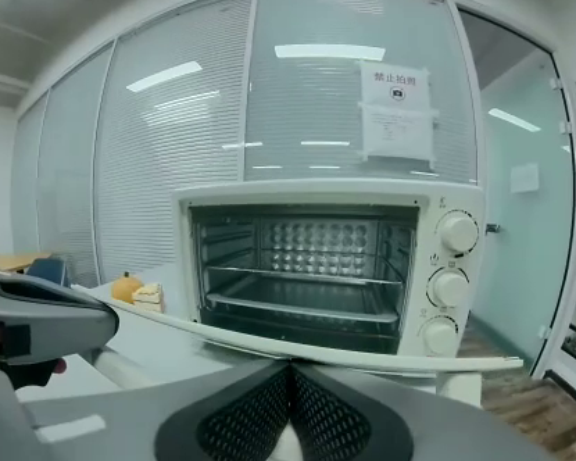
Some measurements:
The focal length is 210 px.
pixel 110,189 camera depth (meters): 1.062
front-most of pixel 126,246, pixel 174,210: pixel 174,210
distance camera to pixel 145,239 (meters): 1.034
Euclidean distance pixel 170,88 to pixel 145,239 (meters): 0.835
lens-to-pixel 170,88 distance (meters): 0.960
